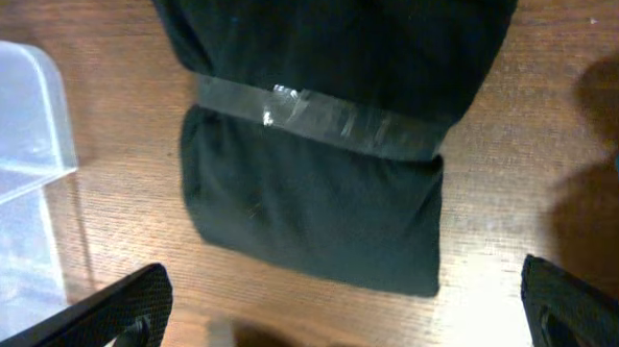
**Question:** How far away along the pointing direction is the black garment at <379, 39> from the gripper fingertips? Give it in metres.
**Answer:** Roughly 0.044 metres ahead of the tips.

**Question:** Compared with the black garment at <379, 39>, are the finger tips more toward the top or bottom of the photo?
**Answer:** The finger tips are closer to the bottom edge than the black garment at <379, 39>.

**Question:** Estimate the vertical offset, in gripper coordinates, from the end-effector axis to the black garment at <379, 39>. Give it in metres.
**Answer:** Shift 0.061 metres up.

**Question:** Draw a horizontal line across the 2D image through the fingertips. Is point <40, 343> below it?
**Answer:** Yes.

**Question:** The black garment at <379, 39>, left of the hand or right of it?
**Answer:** Going by the photo, right.

